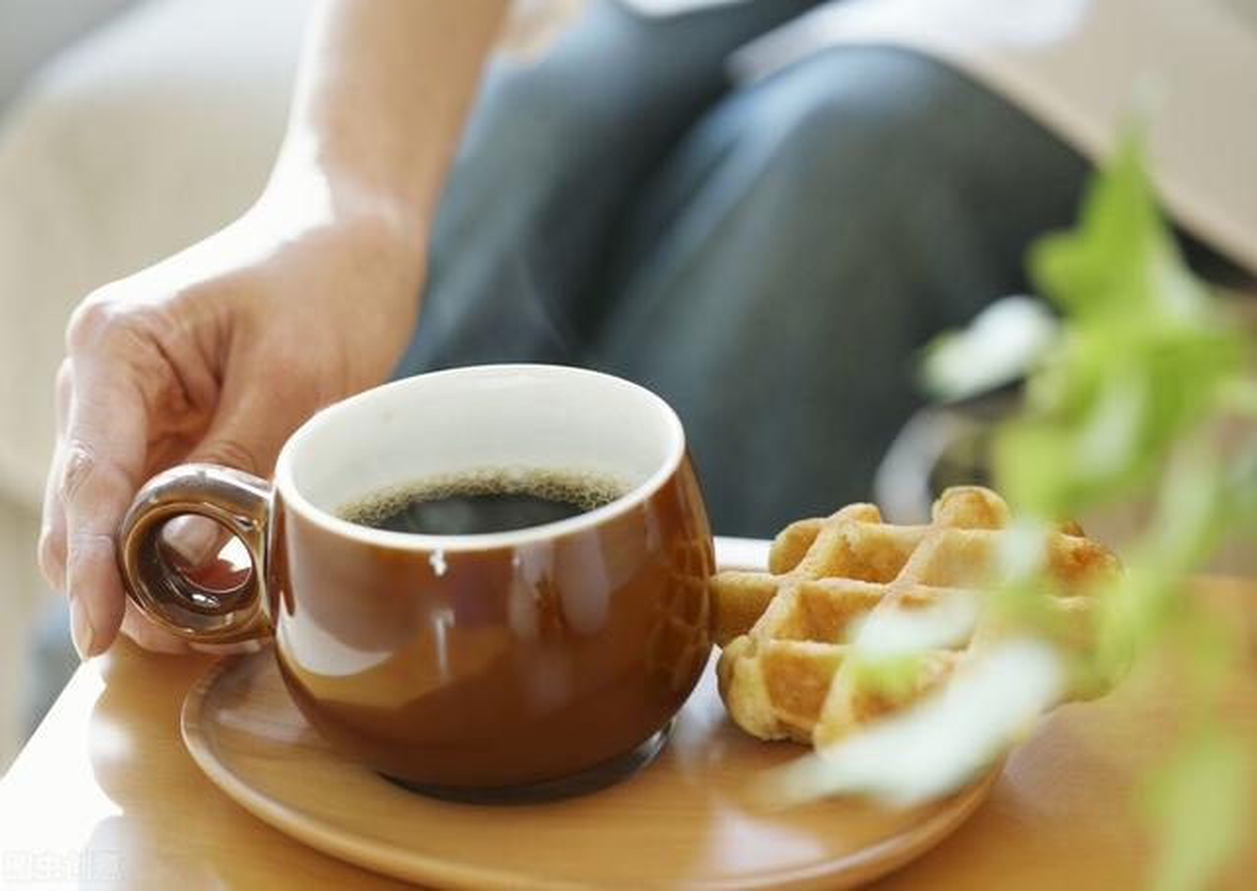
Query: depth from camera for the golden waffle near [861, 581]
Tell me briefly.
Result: 56.1 centimetres from the camera.
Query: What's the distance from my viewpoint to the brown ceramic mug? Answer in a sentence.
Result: The depth is 49.1 centimetres.
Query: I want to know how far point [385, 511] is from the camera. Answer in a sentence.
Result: Point [385, 511] sits about 54.2 centimetres away.
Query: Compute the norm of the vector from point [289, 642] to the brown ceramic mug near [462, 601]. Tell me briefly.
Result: roughly 4.9 centimetres
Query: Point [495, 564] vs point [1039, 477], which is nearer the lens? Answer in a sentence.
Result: Point [1039, 477] is closer.
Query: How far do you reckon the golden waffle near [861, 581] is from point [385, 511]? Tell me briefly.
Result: Around 10.9 centimetres, point to point.
